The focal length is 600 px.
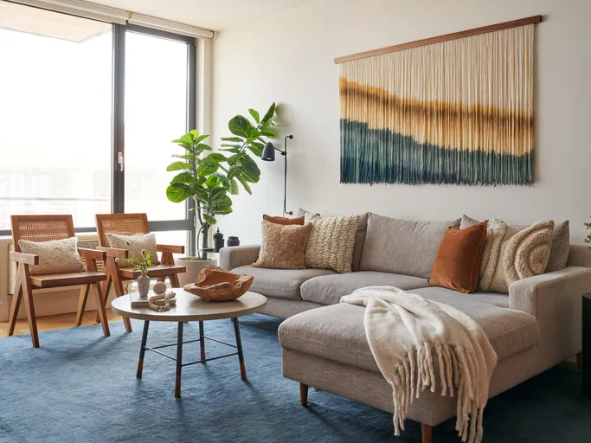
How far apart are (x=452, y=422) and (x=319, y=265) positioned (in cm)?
190

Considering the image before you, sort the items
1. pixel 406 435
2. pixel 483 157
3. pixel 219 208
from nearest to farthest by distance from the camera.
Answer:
pixel 406 435 → pixel 483 157 → pixel 219 208

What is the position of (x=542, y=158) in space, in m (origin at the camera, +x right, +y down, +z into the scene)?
(1.56, -0.40, 3.72)

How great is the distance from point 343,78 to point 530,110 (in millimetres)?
1669

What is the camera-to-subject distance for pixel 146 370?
3.38 meters

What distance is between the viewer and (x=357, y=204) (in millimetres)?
4856

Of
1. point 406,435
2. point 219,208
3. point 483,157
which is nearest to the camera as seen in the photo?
point 406,435

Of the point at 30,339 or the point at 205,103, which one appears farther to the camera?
the point at 205,103

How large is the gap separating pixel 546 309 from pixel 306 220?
2233mm

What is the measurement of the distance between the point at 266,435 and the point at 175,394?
26.8 inches

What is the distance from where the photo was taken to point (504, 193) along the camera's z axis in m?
3.92

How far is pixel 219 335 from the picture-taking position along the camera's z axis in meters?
4.21

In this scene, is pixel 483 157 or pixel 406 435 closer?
pixel 406 435

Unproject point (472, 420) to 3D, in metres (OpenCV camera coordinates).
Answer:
(0.68, 0.77, 2.29)

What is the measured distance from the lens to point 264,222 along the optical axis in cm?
467

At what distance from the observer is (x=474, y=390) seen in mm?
2275

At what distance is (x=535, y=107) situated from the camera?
12.3 ft

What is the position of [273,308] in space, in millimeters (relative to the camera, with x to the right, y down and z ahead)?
(-151, 609, 4177)

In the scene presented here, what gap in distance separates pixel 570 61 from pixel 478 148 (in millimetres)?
780

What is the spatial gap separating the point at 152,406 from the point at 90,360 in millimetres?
976

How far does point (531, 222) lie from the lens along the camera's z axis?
12.4 feet

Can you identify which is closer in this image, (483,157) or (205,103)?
(483,157)

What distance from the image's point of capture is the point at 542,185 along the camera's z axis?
373 centimetres
